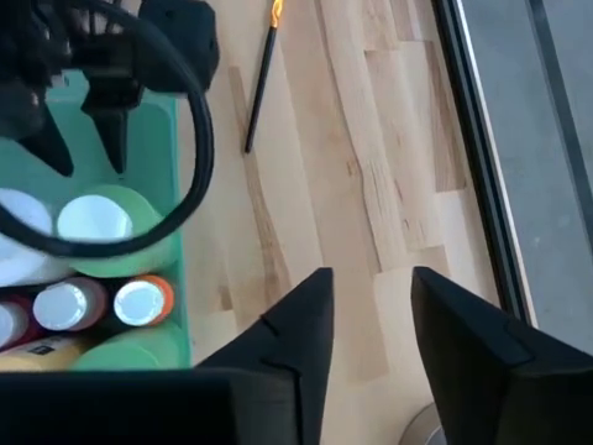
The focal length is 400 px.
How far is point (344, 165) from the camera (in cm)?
40.3
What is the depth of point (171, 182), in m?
0.352
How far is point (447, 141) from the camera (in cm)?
44.3
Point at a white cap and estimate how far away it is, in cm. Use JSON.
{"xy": [94, 220], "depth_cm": 18.5}
